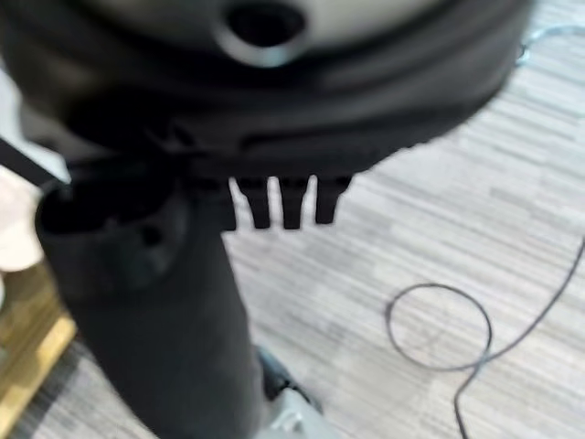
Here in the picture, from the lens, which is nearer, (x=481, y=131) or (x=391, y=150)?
(x=391, y=150)

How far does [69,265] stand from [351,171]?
7.4cm

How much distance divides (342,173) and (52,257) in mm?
75

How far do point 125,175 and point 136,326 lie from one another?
40 millimetres

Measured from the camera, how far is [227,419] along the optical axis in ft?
0.323

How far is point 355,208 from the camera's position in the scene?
0.658m

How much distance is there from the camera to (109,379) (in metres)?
0.081

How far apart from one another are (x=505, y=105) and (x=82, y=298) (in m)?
0.950

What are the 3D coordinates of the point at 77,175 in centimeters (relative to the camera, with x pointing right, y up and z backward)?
(-5.3, 1.3, -6.7)

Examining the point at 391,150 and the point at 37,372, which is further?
the point at 37,372

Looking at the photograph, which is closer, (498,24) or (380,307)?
(498,24)

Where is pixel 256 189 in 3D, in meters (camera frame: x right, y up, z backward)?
(-0.012, 0.013, -0.094)

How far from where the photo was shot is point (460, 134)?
699 mm

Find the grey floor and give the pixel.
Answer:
(439, 229)

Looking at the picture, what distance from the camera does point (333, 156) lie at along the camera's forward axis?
0.067 metres

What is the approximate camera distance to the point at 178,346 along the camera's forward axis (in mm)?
79

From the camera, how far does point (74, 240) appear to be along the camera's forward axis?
61 mm

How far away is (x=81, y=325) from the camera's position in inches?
2.85
